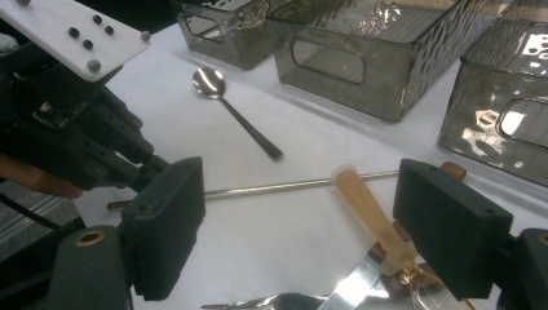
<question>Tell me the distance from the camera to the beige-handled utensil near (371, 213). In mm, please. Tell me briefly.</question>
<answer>It's roughly 179 millimetres from the lens.</answer>
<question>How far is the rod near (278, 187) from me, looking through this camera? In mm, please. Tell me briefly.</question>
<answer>Somewhere near 227 millimetres.</answer>
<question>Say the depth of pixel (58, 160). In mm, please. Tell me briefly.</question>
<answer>About 163 millimetres.</answer>
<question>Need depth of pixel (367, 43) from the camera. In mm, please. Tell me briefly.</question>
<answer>Around 218 millimetres.</answer>
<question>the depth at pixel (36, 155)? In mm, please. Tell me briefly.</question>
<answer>Pixel (36, 155) sits about 159 millimetres away.</answer>
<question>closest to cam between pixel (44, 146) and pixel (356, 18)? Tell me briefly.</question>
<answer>Closer: pixel (44, 146)</answer>
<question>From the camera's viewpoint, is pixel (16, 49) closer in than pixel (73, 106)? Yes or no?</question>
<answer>Yes</answer>
